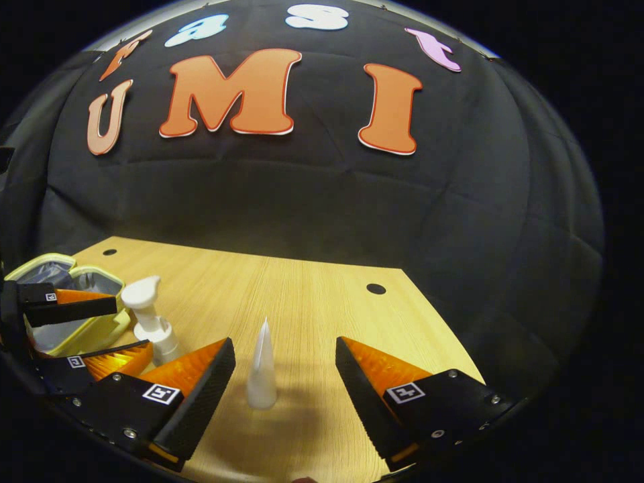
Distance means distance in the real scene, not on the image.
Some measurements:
[request] I'd like to know the distance between point (281, 281) and point (180, 104).
[reply] approximately 586 mm
[request] Which is the more faraway one, point (266, 215) or point (457, 258)?
[reply] point (457, 258)
[request] So how far is point (229, 212) from point (392, 269)?
[reply] approximately 509 mm
[request] Distance from point (117, 221) to point (266, 215)?
[reply] approximately 558 mm
